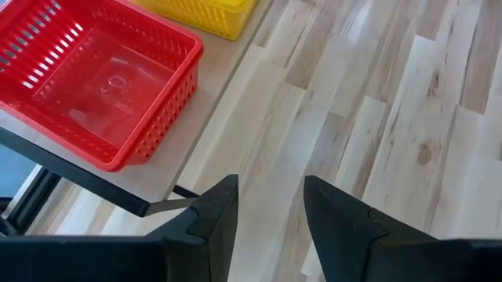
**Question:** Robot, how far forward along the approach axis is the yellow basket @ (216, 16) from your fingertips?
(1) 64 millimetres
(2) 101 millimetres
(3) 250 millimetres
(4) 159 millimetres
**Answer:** 4

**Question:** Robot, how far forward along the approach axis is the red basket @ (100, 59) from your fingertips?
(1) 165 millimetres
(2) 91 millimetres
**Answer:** 1

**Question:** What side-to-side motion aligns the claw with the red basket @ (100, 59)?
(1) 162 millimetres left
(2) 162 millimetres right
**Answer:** 1

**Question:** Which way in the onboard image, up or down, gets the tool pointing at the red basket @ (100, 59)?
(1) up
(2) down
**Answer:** 1

